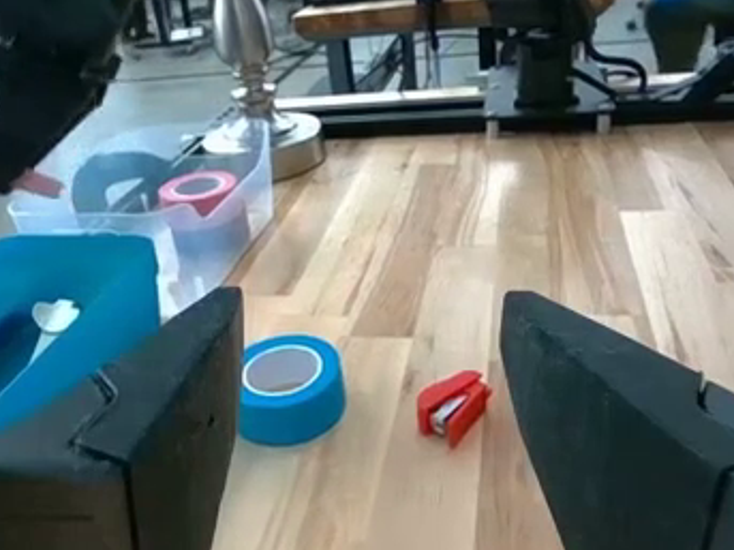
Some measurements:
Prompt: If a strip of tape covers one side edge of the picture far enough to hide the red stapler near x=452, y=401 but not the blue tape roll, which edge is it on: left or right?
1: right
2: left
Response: 1

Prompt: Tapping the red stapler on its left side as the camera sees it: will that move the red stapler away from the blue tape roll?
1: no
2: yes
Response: 2

